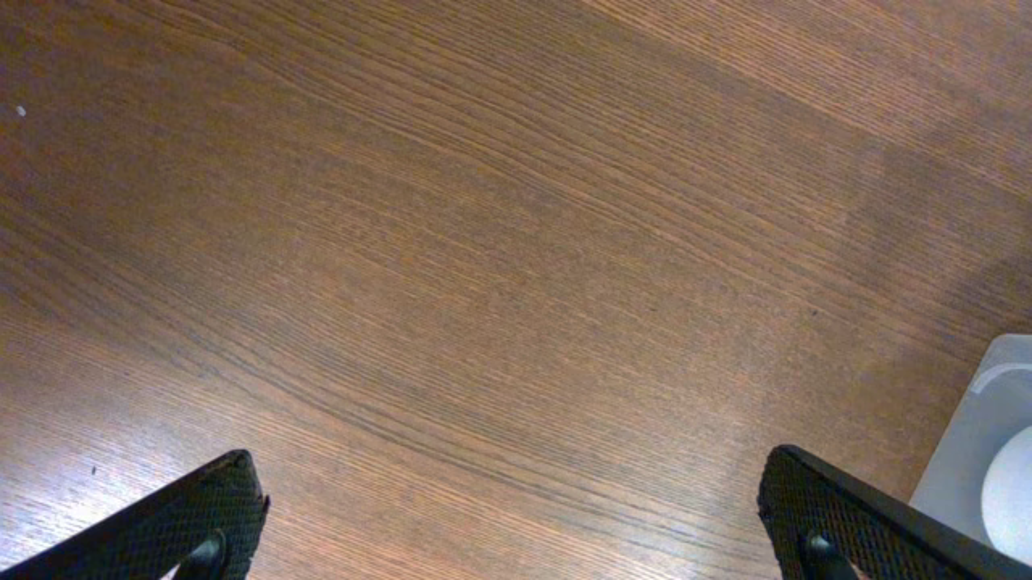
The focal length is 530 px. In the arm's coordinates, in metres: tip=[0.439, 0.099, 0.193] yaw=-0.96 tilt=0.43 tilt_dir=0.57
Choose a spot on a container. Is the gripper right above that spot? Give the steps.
Container: at (987, 451)
Where the gripper would land: (508, 341)
Error right in the picture ≈ 0.281 m
Error up in the picture ≈ -0.061 m
Picture right, in the arm's axes = (cos(yaw), sin(yaw)) = (cos(-0.96), sin(-0.96)) = (0.574, -0.819)
Picture up, in the arm's axes = (-sin(yaw), cos(yaw)) = (0.819, 0.574)
Move = error right * picture right + error up * picture up = 0.281 * (0.574, -0.819) + (-0.061) * (0.819, 0.574) = (0.111, -0.265) m
New position = tip + move = (0.439, 0.099) + (0.111, -0.265) = (0.550, -0.166) m
Length of the move = sqrt(0.111^2 + (-0.265)^2) = 0.287 m
Lined up (within 0.02 m)? 0.287 >= 0.02, so no
